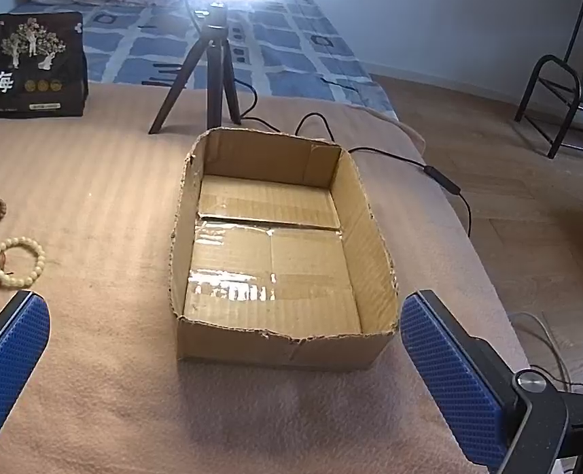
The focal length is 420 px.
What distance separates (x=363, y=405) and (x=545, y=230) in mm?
1125

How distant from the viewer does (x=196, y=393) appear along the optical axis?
29.7cm

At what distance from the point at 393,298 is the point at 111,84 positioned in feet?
1.810

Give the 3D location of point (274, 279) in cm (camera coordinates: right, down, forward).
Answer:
(-1.6, 3.9, 38.9)

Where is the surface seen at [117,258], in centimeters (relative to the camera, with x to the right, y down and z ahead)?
(-16.2, 2.4, 36.9)

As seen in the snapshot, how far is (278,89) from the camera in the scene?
733 mm

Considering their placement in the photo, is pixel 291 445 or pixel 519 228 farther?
pixel 519 228

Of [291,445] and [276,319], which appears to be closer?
[291,445]

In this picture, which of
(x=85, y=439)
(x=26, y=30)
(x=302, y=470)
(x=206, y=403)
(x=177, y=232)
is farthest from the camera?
(x=26, y=30)

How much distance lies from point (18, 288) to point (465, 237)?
51.4cm

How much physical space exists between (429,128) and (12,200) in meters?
1.454

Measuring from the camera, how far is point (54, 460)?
8.93 inches

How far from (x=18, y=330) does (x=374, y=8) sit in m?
1.861

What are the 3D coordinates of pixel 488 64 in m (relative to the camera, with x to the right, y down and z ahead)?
(1.024, -0.804, 1.806)

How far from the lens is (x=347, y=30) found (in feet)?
5.428

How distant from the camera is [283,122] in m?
0.620

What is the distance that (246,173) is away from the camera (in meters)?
0.486

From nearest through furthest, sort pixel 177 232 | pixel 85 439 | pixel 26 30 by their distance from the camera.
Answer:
pixel 85 439 < pixel 177 232 < pixel 26 30

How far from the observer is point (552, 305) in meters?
0.920

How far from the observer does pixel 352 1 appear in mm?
1564

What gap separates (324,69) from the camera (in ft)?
2.875

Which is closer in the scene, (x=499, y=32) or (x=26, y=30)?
(x=26, y=30)

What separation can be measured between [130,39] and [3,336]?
35.75 inches
